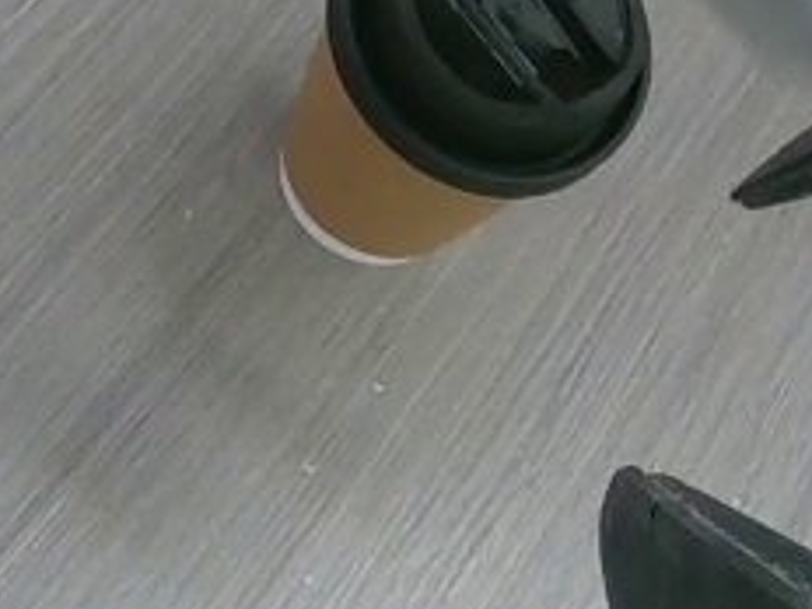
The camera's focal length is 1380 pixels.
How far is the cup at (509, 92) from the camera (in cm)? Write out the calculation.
Physical span ≈ 8.3 cm
Endpoints: (323, 38), (633, 128)
Apparent span = √((633 − 323)² + (128 − 38)²) = 323 px
Distance = focal length × physical span / apparent span = 1380 × 8.3 / 323 = 35.5 cm
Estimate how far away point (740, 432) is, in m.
0.450
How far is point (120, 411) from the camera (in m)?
0.396
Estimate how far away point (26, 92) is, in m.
0.420
